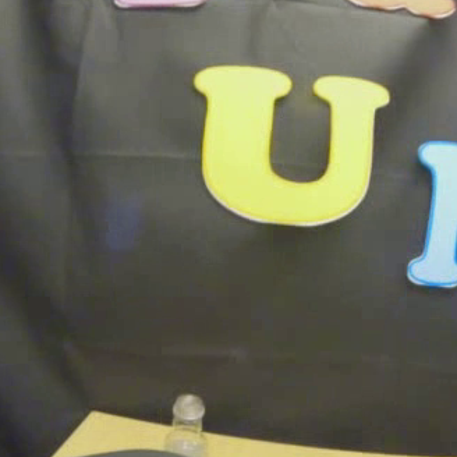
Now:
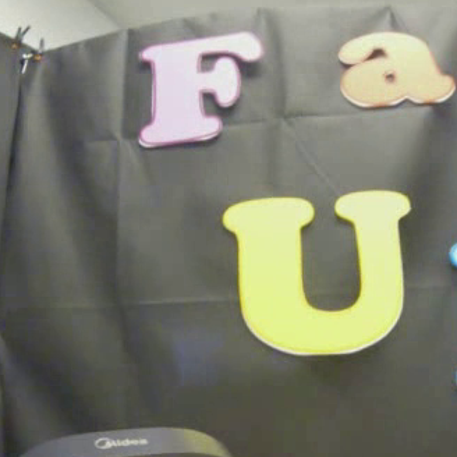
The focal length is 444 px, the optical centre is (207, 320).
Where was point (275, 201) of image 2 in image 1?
[252, 70]
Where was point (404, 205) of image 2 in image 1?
[384, 97]
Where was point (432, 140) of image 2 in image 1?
[422, 48]
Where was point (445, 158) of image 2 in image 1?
[430, 66]
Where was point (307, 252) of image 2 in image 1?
[278, 123]
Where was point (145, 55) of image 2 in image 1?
out of view
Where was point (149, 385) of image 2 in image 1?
[93, 237]
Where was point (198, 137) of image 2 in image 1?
[180, 3]
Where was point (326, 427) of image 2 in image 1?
[273, 302]
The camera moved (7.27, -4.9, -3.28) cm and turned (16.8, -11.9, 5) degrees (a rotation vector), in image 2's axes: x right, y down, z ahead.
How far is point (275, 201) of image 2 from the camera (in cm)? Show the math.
Same point in image 1: (252, 70)
Lens distortion: too large to triangulate
Depth: about 82.8 cm
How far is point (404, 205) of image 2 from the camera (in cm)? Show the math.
Same point in image 1: (384, 97)
Lens distortion: too large to triangulate
Depth: about 76.0 cm
